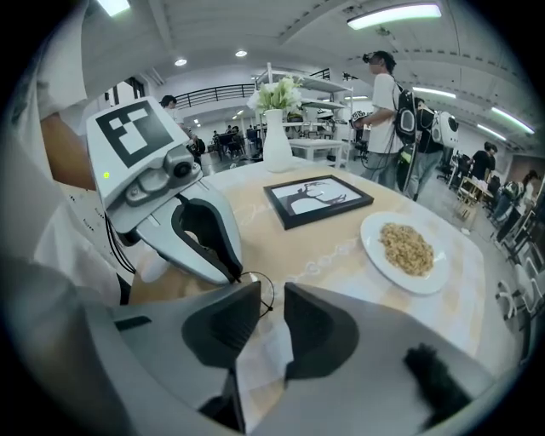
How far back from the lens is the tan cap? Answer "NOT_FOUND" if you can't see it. NOT_FOUND
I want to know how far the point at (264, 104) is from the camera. approx. 334 mm
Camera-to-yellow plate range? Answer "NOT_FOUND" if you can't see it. NOT_FOUND
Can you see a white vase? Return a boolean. true
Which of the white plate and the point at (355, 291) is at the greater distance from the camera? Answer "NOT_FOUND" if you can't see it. the white plate
